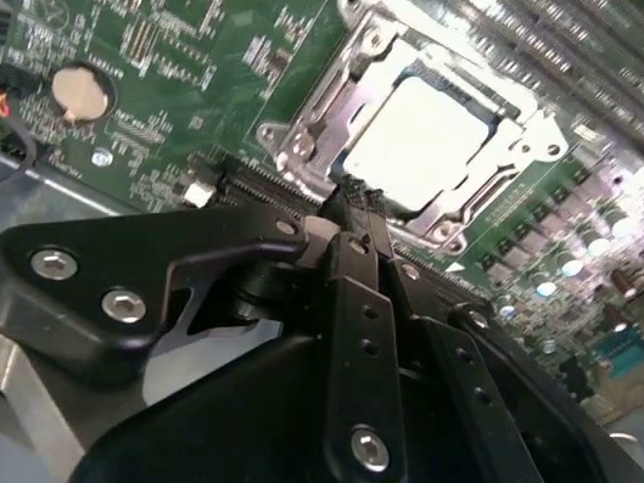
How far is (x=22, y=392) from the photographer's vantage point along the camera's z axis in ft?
0.226

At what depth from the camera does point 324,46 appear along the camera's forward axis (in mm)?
166

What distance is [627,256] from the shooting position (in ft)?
0.695

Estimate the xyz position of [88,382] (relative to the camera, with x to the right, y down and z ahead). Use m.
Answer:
(-0.033, 0.020, 0.068)

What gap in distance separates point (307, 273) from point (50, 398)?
0.200 ft

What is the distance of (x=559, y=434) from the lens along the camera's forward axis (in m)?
0.092

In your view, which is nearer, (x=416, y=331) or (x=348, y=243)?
(x=416, y=331)

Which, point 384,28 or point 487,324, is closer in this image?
point 487,324

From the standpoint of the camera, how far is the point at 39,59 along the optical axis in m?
0.173

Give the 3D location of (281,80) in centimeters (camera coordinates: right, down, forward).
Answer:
(-1.4, -5.8, 17.4)

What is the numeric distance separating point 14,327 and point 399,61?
13.8cm

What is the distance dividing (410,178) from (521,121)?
45 mm

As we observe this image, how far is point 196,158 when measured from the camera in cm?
19.4

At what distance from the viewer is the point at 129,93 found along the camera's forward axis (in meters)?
0.179

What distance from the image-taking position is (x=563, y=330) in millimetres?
240

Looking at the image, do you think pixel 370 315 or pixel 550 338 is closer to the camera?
pixel 370 315

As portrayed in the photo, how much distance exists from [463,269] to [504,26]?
104mm

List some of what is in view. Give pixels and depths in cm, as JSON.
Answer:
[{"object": "single cpu cover", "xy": [336, 104], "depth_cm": 17.2}]
